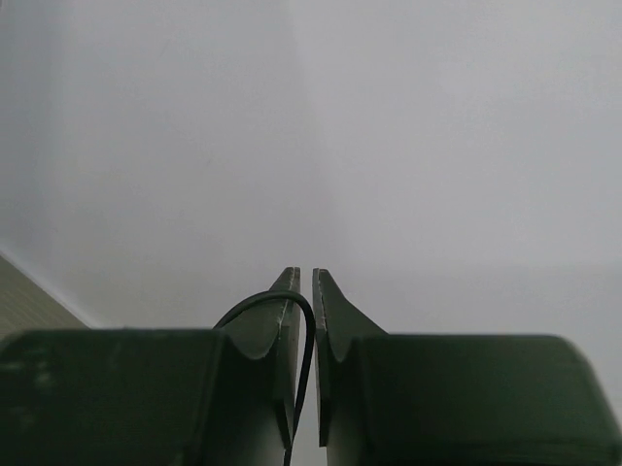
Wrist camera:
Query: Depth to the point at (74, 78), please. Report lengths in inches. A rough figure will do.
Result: 21 in.
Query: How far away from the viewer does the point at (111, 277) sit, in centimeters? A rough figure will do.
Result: 63 cm.
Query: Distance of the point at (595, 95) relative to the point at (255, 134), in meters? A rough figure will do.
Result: 0.38 m.
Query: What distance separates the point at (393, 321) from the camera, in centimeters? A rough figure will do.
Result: 51 cm.
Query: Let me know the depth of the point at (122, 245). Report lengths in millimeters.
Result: 605 mm.
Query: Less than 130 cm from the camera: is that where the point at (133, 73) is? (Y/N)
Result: Y.
